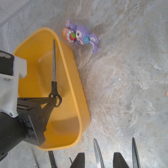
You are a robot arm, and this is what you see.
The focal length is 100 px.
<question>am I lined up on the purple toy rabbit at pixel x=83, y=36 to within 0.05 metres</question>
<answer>No</answer>
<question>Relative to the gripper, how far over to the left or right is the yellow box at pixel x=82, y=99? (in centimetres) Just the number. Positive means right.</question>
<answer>-4.2</answer>
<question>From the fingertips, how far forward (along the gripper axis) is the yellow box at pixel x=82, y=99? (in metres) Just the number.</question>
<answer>0.158</answer>
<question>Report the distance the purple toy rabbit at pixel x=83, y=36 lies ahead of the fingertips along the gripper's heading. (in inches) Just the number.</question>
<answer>7.7</answer>
